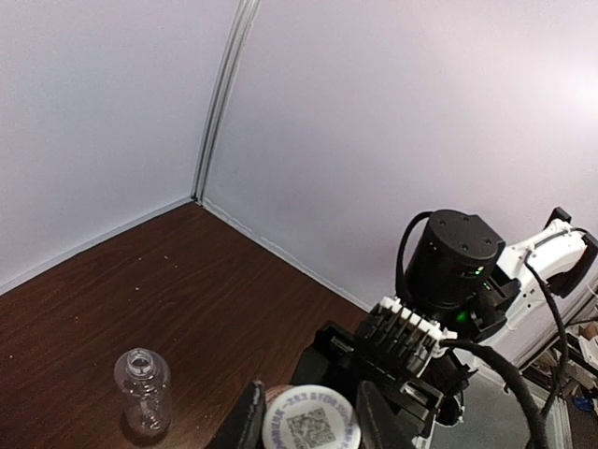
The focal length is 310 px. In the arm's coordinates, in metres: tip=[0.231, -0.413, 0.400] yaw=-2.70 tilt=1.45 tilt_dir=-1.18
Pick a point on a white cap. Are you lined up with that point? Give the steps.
White cap: pixel (311, 423)
Where the gripper would land, going straight down: (311, 396)
Error right in the picture ~ -0.001 m
Error up in the picture ~ -0.011 m
Picture right, in the arm's axes = (cos(yaw), sin(yaw)) = (cos(-2.70), sin(-2.70)) = (-0.904, -0.427)
Picture up, in the arm's axes = (-sin(yaw), cos(yaw)) = (0.427, -0.904)
Move = error right * picture right + error up * picture up = -0.001 * (-0.904, -0.427) + (-0.011) * (0.427, -0.904) = (-0.004, 0.010) m
New position = tip + move = (0.231, -0.413) + (-0.004, 0.010) = (0.227, -0.403) m
Length of the move = sqrt((-0.004)**2 + 0.010**2) = 0.011 m
Lined up (within 0.02 m)? 0.011 < 0.02, so yes
